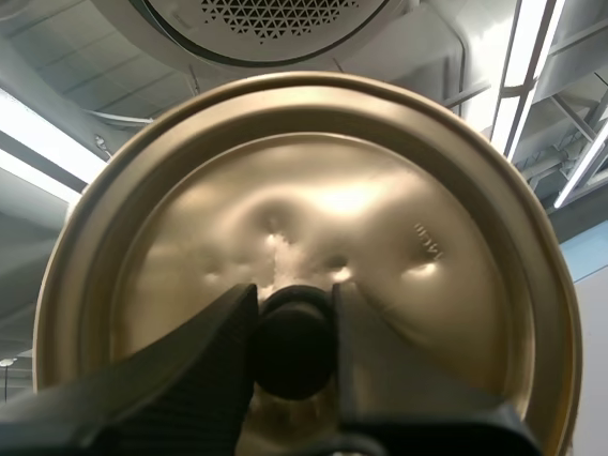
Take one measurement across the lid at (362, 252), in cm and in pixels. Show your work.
Actual size: about 16.0 cm
Edges: (73, 215), (569, 280)
Apparent size = sqrt((569 - 73)^2 + (280 - 215)^2) = 500 px
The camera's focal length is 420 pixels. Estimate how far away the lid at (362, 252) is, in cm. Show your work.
Distance from the camera = focal length * actual size / apparent size = 420 * 16.0 / 500 = 13.4 cm
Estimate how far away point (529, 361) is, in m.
0.128
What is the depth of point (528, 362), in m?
0.128
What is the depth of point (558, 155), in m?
1.557
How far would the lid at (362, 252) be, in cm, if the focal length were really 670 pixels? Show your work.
Distance from the camera = focal length * actual size / apparent size = 670 * 16.0 / 500 = 21.4 cm
